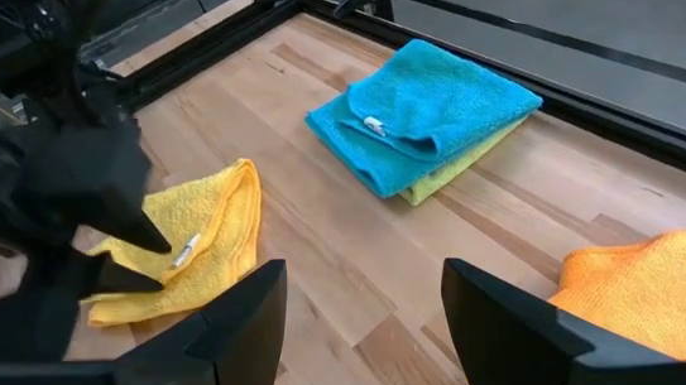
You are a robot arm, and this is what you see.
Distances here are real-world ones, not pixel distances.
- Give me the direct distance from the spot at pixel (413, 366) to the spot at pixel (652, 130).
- The distance is about 26.9 cm.
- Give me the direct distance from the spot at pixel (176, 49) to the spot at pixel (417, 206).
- The distance is about 48.7 cm.
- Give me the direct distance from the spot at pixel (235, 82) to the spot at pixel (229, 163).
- The distance is about 16.4 cm.
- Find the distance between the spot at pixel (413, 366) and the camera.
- Approximately 26.7 cm.
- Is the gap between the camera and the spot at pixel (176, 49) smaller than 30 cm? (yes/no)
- No.
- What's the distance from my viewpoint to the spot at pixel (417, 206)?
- Roughly 35.5 cm from the viewpoint.
